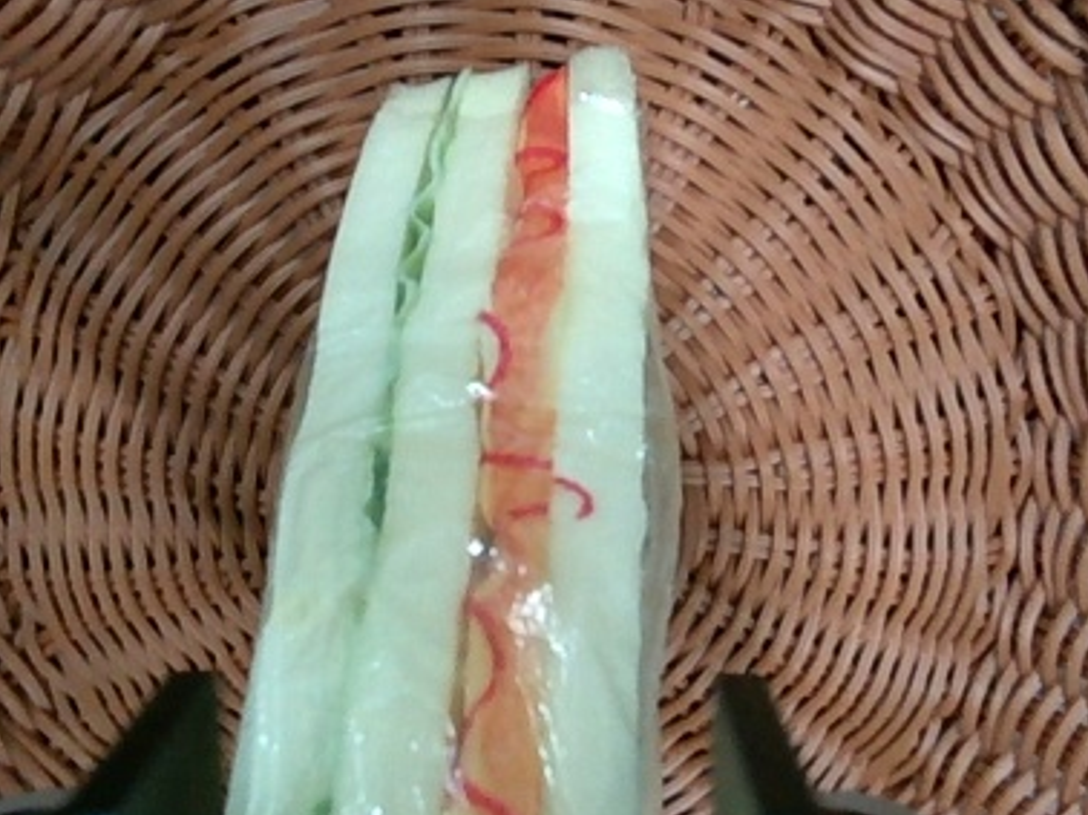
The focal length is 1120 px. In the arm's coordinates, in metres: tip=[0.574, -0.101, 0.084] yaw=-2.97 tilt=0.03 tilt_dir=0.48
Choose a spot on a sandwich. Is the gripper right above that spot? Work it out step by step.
Sandwich: pixel (473, 571)
Spot straight below the gripper: (474, 712)
Gap right in the picture ≈ 0.003 m
Gap up in the picture ≈ 0.029 m
Picture right, in the arm's axes = (cos(yaw), sin(yaw)) = (cos(-2.97), sin(-2.97)) = (-0.985, -0.171)
Picture up, in the arm's axes = (-sin(yaw), cos(yaw)) = (0.171, -0.985)
Move = gap right · picture right + gap up · picture up = 0.003 · (-0.985, -0.171) + 0.029 · (0.171, -0.985) = (0.002, -0.029) m
New position = tip + move = (0.574, -0.101) + (0.002, -0.029) = (0.576, -0.130) m
Distance to move = √(0.002² + (-0.029)²) = 0.029 m
Lined up (within 0.02 m)? 0.029 ≥ 0.02, so no
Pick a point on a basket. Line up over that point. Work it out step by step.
Basket: pixel (1011, 226)
Spot straight below the gripper: (474, 712)
Gap right in the picture ≈ 0.098 m
Gap up in the picture ≈ 0.066 m
Picture right, in the arm's axes = (cos(yaw), sin(yaw)) = (cos(-2.97), sin(-2.97)) = (-0.985, -0.171)
Picture up, in the arm's axes = (-sin(yaw), cos(yaw)) = (0.171, -0.985)
Move = gap right · picture right + gap up · picture up = 0.098 · (-0.985, -0.171) + 0.066 · (0.171, -0.985) = (-0.085, -0.082) m
New position = tip + move = (0.574, -0.101) + (-0.085, -0.082) = (0.489, -0.183) m
Distance to move = √((-0.085)² + (-0.082)²) = 0.118 m
Lined up before the move (within 0.02 m)? 0.118 ≥ 0.02, so no
